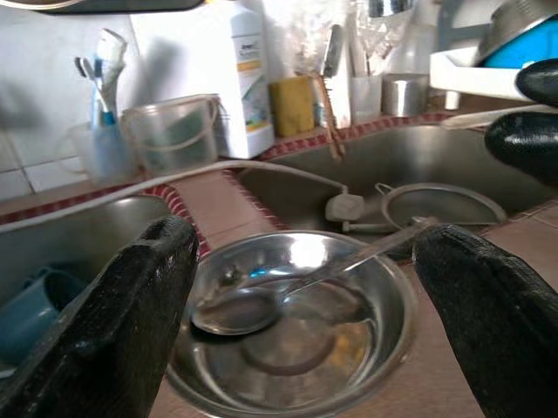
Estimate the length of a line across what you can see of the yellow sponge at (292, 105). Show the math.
Actual span ≈ 9.1 cm
Opposite edges: (289, 78), (296, 133)
Span in pixels = sqrt((296 - 289)^2 + (133 - 78)^2) = 55 px
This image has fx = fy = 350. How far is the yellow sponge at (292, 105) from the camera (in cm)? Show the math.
Depth = focal length * actual span / span in pixels = 350 * 9.1 / 55 = 57.9 cm
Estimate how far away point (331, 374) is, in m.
0.188
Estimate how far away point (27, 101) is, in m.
0.458
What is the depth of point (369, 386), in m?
0.157
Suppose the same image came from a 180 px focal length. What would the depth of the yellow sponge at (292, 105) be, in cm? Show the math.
Depth = focal length * actual span / span in pixels = 180 * 9.1 / 55 = 29.8 cm
